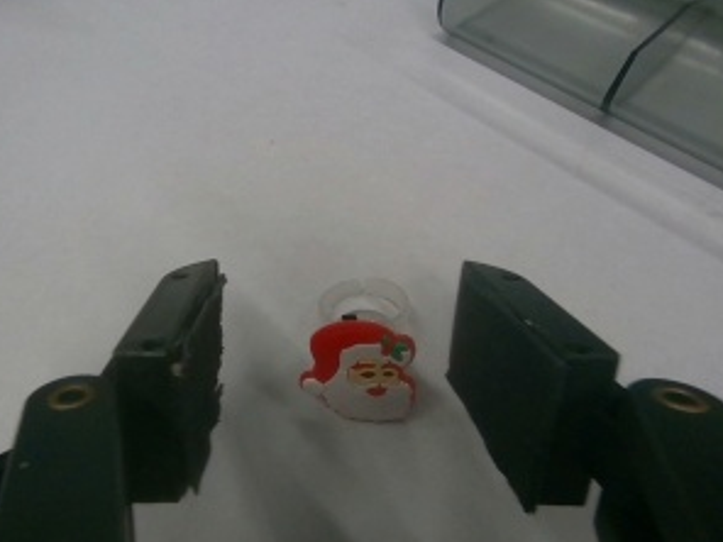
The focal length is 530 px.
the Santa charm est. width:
0.8 inches
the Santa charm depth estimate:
4.0 inches
